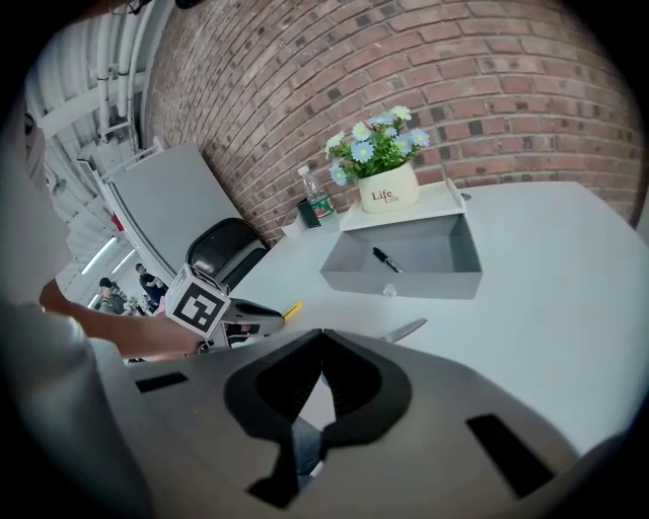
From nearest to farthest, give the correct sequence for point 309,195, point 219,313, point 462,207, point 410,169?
point 219,313, point 462,207, point 410,169, point 309,195

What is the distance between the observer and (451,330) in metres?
0.144

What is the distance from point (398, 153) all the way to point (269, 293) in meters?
0.438

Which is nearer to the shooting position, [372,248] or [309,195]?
[372,248]

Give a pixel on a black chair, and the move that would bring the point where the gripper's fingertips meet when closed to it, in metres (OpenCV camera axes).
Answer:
(218,247), offset (-0.545, -0.094, 0.588)

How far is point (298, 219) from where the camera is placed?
2.164ft

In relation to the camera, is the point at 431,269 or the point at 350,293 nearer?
the point at 431,269

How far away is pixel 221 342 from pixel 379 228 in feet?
1.116

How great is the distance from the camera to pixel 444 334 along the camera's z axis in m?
0.147

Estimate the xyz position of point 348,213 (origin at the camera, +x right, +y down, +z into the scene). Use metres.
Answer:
(0.055, -0.103, 0.359)

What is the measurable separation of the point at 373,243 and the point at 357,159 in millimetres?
183

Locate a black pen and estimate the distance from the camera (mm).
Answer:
(386, 260), 273 mm

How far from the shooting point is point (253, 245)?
34.15 inches

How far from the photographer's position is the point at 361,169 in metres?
0.275

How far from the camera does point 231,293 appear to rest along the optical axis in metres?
0.531

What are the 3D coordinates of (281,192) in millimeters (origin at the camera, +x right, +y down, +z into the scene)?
(-219, -316, 710)

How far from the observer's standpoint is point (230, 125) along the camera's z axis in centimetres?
53.5

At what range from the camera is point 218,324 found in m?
0.169

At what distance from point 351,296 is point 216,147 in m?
1.045
